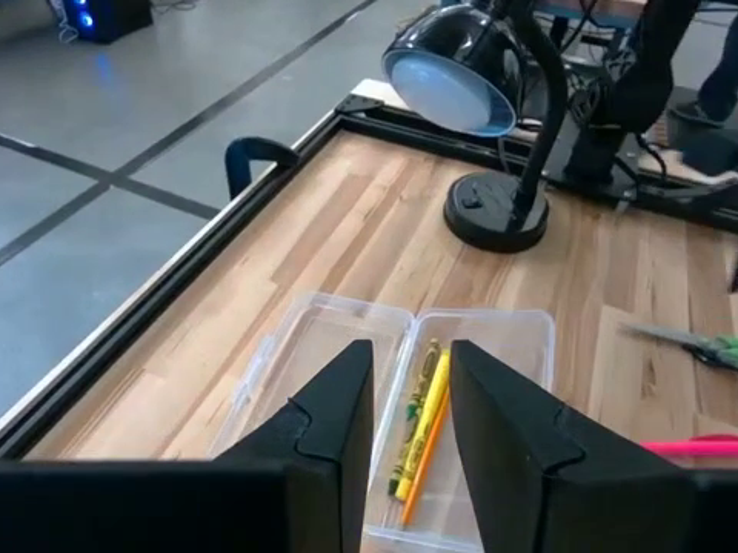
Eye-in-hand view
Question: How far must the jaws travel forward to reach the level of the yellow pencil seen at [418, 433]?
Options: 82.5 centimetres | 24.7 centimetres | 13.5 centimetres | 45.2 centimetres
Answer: 24.7 centimetres

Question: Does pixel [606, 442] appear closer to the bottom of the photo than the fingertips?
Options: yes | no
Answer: yes

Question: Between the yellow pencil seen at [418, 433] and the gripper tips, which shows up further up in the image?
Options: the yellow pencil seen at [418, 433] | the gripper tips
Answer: the gripper tips

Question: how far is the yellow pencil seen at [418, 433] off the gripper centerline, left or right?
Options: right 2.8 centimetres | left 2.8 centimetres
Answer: right 2.8 centimetres

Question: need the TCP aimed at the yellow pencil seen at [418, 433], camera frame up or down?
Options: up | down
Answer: down

